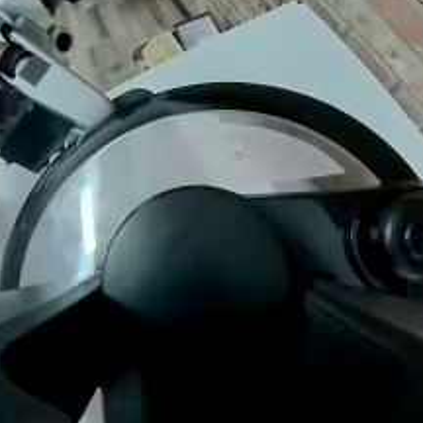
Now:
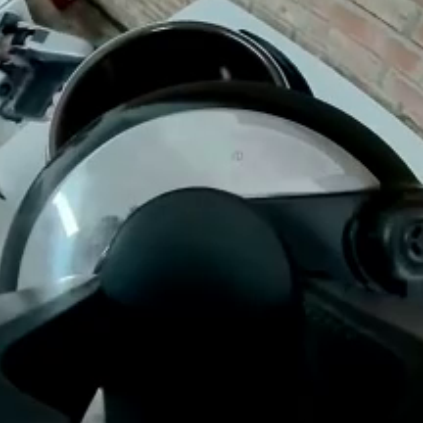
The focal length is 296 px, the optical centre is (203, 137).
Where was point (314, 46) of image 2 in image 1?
[419, 112]
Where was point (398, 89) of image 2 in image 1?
out of view
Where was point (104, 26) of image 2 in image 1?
out of view
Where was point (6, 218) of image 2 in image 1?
out of view
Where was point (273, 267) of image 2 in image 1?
on the gripper
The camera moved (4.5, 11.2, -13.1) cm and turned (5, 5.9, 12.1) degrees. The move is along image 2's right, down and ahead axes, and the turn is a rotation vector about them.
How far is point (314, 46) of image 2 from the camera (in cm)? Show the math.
Match in image 1: (419, 112)
Lens distortion: too large to triangulate
Depth by eye ~ 52.9 cm
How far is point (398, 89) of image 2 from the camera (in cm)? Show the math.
Match in image 1: out of view, so can't triangulate
Depth by eye ~ 42.8 cm
